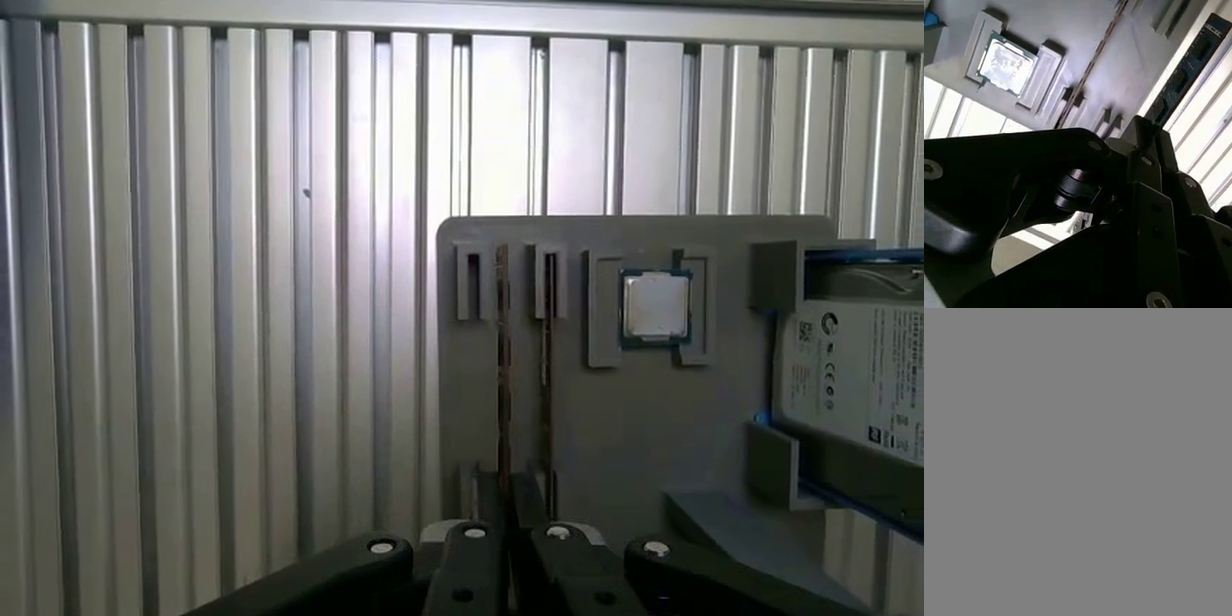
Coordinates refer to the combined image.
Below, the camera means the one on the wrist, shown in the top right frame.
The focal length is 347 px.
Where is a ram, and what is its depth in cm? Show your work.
Position in the image: (1192, 74)
Endpoints: (1154, 121), (1222, 18)
Apparent span = sqrt((1222 - 1154)^2 + (121 - 18)^2) = 123 px
Physical span: about 5.1 cm
Depth = focal length * physical span / apparent span = 347 * 5.1 / 123 = 14.4 cm
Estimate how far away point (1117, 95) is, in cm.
27.7
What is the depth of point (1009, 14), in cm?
25.0
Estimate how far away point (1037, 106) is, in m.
0.272
